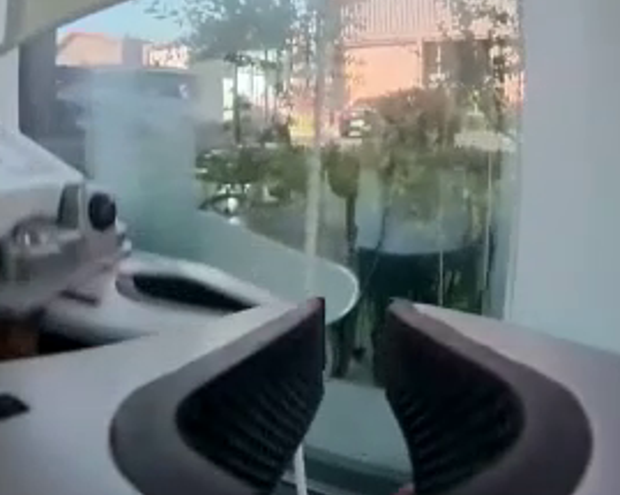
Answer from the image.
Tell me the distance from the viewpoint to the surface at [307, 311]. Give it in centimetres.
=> 10.7
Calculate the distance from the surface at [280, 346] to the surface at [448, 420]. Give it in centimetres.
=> 4.5
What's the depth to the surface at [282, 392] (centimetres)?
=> 10.0
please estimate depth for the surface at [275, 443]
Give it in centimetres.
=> 10.2
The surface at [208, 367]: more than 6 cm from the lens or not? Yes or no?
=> Yes
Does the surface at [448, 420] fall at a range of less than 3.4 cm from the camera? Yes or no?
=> No
